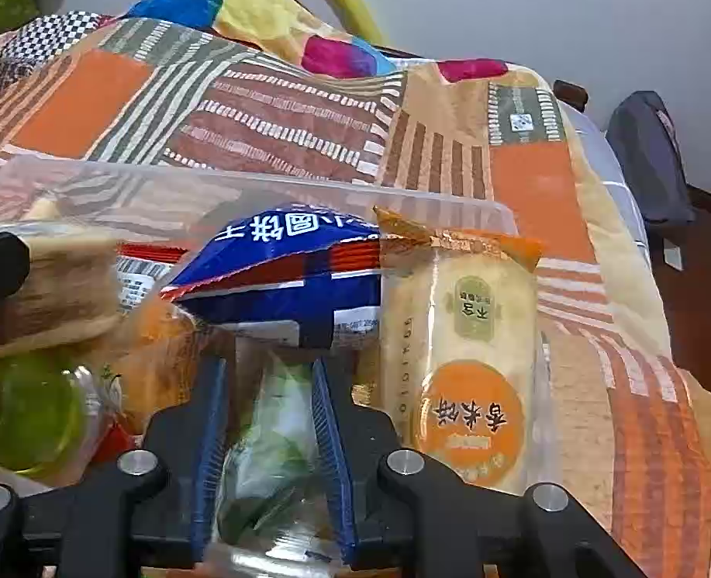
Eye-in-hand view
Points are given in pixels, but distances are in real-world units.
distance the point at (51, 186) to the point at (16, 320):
10.8cm
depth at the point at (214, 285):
13.5cm
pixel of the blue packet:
(278, 270)
